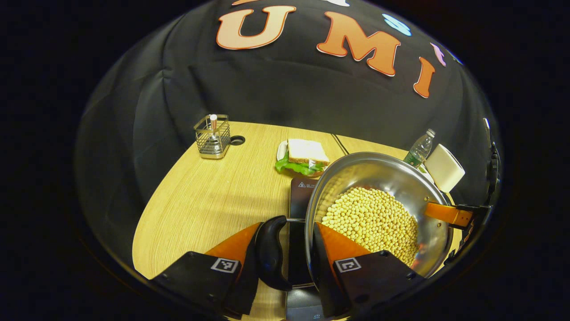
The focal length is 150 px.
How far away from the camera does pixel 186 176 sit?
0.926 feet

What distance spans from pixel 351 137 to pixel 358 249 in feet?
2.058

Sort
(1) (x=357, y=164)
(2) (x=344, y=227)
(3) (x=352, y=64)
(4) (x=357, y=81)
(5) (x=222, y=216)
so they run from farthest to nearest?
(4) (x=357, y=81)
(3) (x=352, y=64)
(5) (x=222, y=216)
(1) (x=357, y=164)
(2) (x=344, y=227)

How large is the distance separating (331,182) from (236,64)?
56.1 cm

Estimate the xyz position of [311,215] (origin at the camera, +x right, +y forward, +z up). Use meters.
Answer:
(0.022, 0.115, -0.053)

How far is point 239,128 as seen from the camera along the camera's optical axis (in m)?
0.519

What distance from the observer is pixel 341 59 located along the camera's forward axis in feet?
1.189

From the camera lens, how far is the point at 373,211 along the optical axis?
0.180 m

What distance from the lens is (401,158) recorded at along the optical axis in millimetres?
535

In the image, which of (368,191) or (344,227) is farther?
(368,191)

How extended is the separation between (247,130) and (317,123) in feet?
0.943

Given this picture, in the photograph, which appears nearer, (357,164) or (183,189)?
(357,164)

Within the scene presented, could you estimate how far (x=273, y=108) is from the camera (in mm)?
530

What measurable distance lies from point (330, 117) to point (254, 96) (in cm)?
32.6

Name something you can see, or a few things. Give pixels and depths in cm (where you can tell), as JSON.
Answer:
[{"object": "wire caddy", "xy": [213, 136]}, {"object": "sandwich", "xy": [305, 156], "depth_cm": 35.1}, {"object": "dark induction cooktop", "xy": [299, 196], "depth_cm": 23.9}, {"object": "light wood table", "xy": [201, 205], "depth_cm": 23.2}]

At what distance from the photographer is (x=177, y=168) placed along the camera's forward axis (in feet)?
0.979

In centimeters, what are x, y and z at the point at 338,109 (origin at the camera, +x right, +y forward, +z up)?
(21.4, 51.5, 24.4)

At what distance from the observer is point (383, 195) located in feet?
0.662
